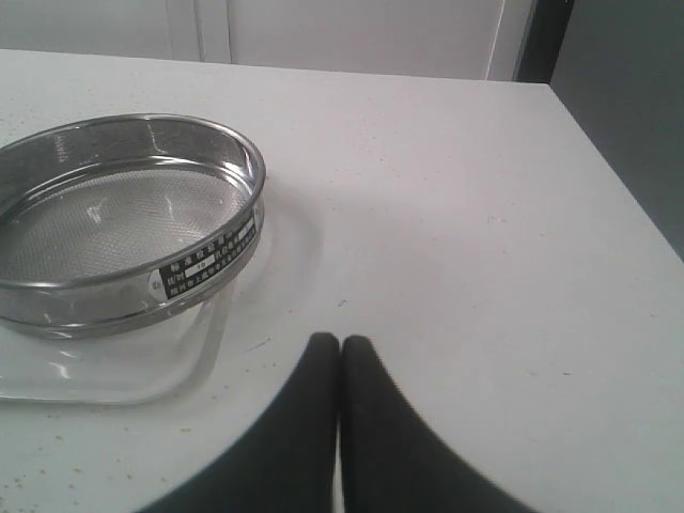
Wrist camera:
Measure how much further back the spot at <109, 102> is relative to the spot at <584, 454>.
Looks like 0.316 metres.
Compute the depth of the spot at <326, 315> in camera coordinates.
0.345 metres or so.
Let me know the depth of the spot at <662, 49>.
About 0.458 metres from the camera.
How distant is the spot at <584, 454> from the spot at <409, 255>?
0.174 metres
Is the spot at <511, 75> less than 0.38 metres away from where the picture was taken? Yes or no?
no
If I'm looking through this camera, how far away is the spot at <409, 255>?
Its depth is about 0.398 metres.
